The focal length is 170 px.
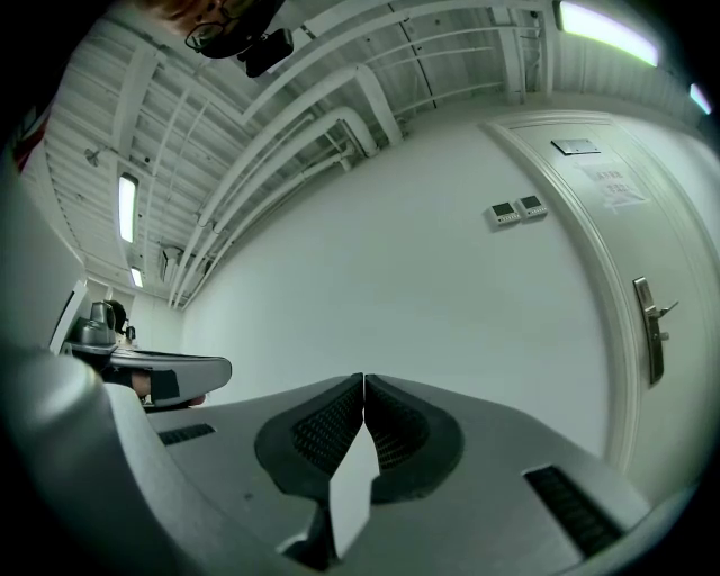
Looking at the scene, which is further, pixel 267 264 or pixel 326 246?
pixel 267 264

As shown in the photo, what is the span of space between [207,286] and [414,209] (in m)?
3.093

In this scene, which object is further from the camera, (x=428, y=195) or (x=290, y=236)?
(x=290, y=236)

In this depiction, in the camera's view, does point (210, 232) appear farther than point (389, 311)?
Yes

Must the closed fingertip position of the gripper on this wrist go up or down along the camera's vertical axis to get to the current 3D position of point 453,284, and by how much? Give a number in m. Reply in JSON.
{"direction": "up", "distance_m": 0.064}

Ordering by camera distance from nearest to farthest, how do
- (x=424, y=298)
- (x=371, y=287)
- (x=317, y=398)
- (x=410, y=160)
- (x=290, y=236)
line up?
(x=317, y=398) < (x=424, y=298) < (x=371, y=287) < (x=410, y=160) < (x=290, y=236)

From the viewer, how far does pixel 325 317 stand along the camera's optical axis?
71.5 cm

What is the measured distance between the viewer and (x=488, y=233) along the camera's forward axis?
0.489m

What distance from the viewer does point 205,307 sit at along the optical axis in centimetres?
190.4

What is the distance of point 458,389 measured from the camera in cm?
39.5

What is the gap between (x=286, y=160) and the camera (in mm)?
987

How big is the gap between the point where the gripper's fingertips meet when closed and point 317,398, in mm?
39

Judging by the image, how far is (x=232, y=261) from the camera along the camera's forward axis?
1.746 m

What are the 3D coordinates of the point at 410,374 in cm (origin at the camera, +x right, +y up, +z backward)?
(14.9, -26.4, -47.5)

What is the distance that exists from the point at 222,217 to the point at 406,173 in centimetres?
170.8

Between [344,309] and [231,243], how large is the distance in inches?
71.67

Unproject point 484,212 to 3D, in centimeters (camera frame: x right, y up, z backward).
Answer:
(45.3, 27.9, -51.7)

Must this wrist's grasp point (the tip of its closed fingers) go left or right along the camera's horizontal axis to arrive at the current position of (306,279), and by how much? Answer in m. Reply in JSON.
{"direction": "left", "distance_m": 0.280}

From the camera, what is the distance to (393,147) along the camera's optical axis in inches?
36.11

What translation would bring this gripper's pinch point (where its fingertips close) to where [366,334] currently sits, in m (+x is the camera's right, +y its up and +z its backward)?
(0.025, -0.116, -0.488)

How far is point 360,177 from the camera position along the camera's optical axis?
37.75 inches

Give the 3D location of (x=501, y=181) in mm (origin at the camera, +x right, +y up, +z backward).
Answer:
(570, 432, -509)

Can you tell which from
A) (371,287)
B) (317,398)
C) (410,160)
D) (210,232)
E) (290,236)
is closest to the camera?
(317,398)

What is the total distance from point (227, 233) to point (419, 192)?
2.058 m

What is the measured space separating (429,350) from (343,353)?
1.017 ft

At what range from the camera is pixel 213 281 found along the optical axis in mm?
2026

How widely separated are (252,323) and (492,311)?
4.212 feet
